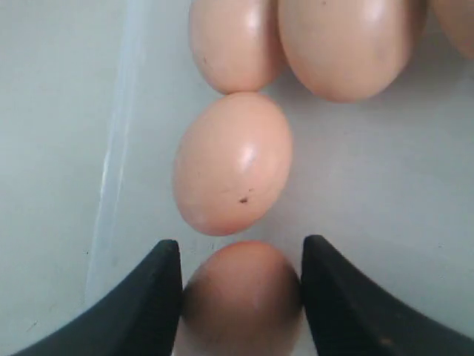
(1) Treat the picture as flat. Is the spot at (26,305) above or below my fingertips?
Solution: below
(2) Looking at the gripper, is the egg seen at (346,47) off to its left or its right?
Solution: right
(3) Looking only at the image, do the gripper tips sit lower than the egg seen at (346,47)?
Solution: yes
